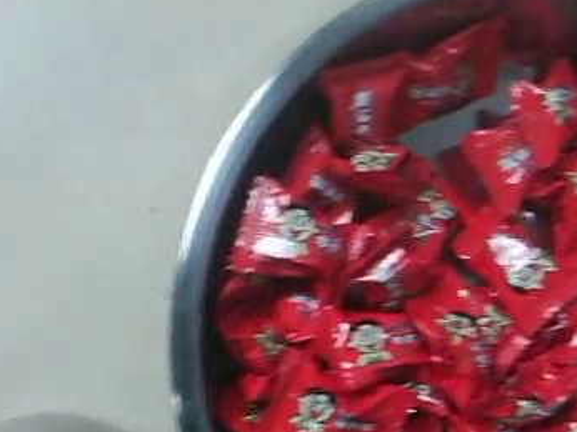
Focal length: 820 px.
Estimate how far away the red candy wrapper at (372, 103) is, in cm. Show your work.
Real size ≈ 2.5 cm
Endpoints: (363, 62), (381, 140)
Apparent size = √((381 - 363)² + (140 - 62)²) = 80 px
Depth = focal length × real size / apparent size = 820 × 2.5 / 80 = 25.6 cm
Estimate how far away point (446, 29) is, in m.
0.27
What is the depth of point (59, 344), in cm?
26.7
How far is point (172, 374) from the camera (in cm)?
23.7
